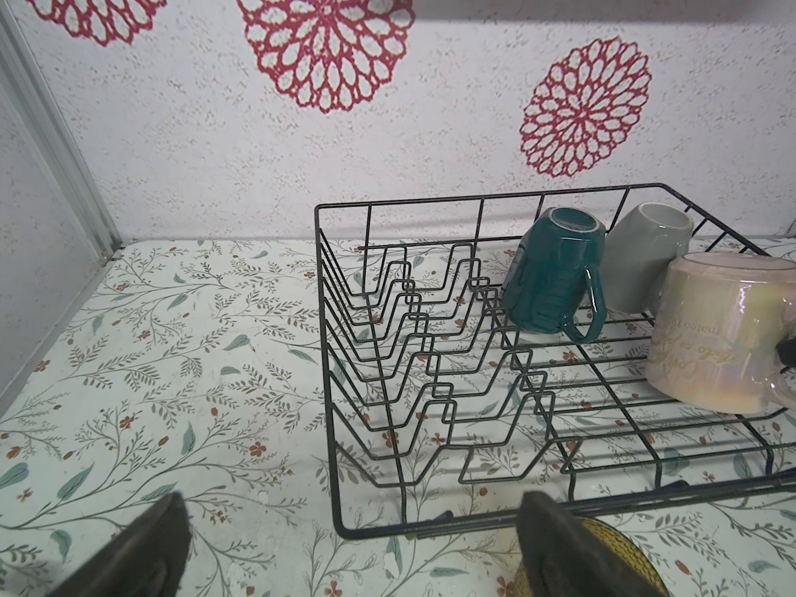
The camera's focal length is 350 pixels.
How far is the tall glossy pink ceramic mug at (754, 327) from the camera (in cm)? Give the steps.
True size ≈ 12.9 cm
Opposite edges: (750, 414), (758, 255)
Size in pixels = √((758 − 750)² + (414 − 255)²) = 159 px
Distance = focal length × true size / size in pixels = 350 × 12.9 / 159 = 28.4 cm
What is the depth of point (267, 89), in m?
0.45
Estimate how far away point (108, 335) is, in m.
0.41
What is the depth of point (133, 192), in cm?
52.7
